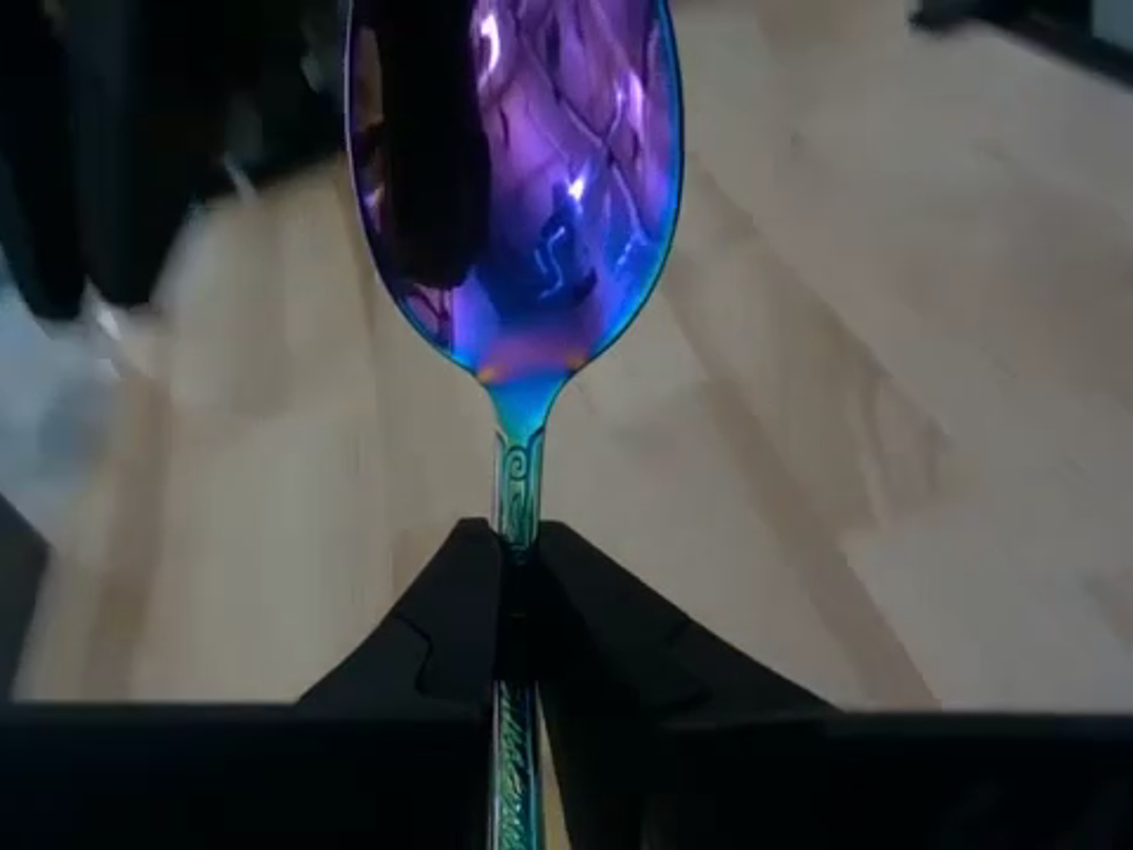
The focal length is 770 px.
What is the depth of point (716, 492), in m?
0.26
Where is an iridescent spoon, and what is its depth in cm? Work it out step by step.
Pixel: (515, 93)
Opposite edges: (385, 285), (655, 285)
Size in the image = 655 - 385 = 270 px
True size ~ 3.6 cm
Distance = focal length * true size / size in the image = 770 * 3.6 / 270 = 10.3 cm
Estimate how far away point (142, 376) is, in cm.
44.8
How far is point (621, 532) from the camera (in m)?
0.26
